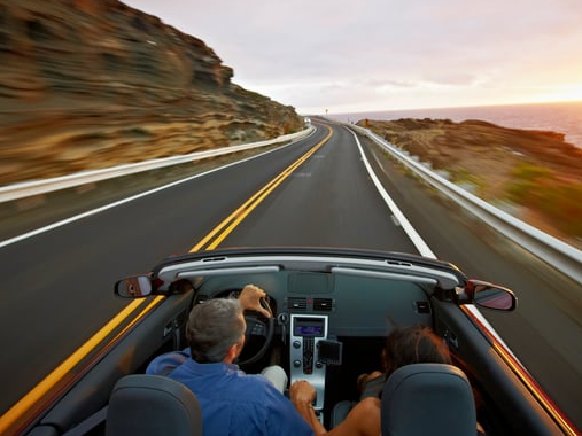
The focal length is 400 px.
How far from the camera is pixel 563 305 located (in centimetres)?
440

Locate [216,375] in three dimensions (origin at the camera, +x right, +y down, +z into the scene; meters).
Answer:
(-0.35, 0.74, 1.92)

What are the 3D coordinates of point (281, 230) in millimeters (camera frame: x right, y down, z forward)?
(-170, 220, 7552)

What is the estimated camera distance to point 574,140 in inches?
1300

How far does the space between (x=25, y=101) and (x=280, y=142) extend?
71.8 ft

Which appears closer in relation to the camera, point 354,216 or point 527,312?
point 527,312

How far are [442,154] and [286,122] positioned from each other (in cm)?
4019

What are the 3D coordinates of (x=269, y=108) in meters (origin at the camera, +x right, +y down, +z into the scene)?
(-2.63, -13.32, 48.27)

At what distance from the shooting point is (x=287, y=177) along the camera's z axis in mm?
14420

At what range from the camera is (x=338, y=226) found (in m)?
7.66

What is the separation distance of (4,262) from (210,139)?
20.9 meters

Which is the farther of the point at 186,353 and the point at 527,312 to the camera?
the point at 527,312

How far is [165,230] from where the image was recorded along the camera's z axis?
24.7 ft

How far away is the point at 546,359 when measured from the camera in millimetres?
3475

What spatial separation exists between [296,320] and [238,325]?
1.30m

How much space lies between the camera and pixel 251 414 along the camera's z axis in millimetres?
1826

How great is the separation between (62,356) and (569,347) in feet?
15.0

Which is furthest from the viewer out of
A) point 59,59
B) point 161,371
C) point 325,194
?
point 59,59

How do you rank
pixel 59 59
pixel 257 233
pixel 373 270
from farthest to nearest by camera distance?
pixel 59 59 → pixel 257 233 → pixel 373 270

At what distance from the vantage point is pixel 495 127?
35730mm

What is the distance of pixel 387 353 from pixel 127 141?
58.0 feet

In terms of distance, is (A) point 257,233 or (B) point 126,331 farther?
(A) point 257,233

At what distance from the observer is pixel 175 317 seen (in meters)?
3.08
